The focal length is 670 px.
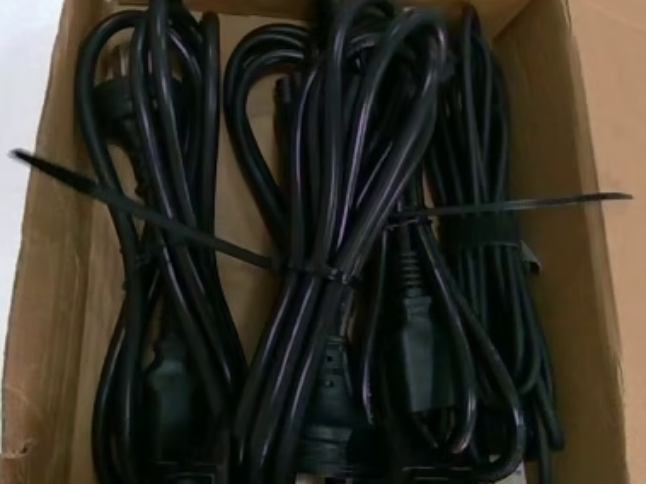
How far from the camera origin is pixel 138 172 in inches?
9.60

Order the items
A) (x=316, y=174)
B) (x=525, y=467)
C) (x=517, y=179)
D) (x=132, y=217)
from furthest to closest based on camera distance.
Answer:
(x=517, y=179)
(x=525, y=467)
(x=132, y=217)
(x=316, y=174)

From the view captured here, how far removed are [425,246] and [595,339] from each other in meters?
0.07

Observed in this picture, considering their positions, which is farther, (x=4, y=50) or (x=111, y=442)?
(x=4, y=50)

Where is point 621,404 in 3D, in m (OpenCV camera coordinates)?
(0.102, 0.055, 0.240)

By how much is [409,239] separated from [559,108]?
0.274ft

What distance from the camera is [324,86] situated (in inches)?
8.26

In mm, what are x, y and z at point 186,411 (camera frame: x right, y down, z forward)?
(-45, 55, 220)

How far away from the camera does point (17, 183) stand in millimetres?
252

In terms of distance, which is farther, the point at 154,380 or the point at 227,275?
the point at 227,275

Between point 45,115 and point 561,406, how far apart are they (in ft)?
0.70

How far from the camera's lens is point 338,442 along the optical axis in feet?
0.60

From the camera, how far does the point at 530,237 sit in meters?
0.28

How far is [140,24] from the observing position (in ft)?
0.76

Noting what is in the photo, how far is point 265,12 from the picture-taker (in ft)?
0.93

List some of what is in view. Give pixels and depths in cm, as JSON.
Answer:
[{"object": "box wall", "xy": [51, 287], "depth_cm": 21.7}]

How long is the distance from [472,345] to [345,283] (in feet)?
0.25

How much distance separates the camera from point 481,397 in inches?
9.65
